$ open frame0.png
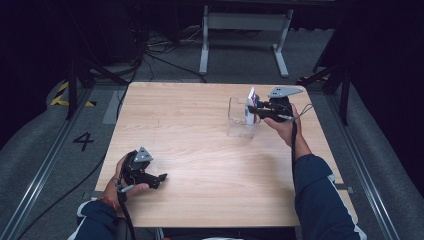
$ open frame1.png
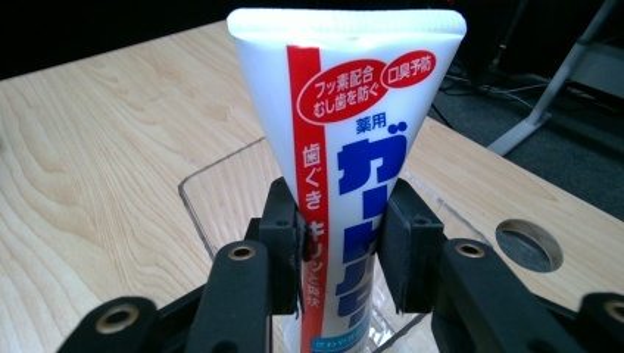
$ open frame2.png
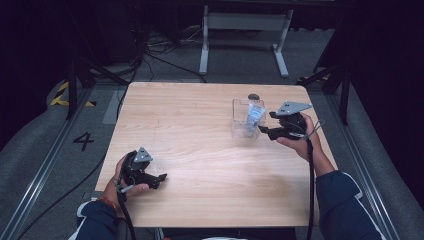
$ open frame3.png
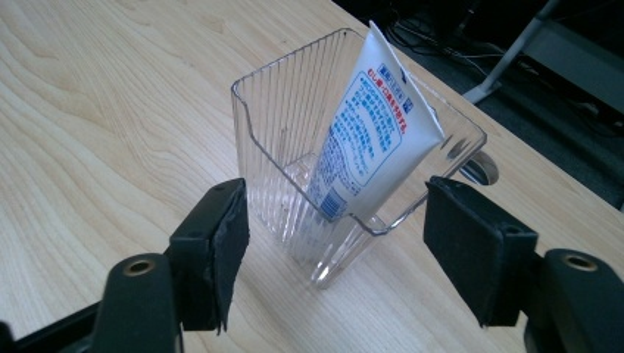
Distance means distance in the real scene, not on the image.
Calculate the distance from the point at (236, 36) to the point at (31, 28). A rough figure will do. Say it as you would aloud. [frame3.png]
One hundred ninety-five millimetres
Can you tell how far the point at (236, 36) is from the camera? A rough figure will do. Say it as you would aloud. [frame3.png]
Three hundred sixty-seven millimetres
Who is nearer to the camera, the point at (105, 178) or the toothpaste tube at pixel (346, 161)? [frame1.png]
The toothpaste tube at pixel (346, 161)
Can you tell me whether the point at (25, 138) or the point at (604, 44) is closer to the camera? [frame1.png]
The point at (25, 138)
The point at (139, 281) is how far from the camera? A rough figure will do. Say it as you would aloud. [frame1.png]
Two hundred twenty-eight millimetres
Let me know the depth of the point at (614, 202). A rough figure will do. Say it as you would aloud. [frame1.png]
One thousand one hundred sixteen millimetres
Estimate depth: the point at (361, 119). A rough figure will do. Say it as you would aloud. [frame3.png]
One hundred forty-six millimetres
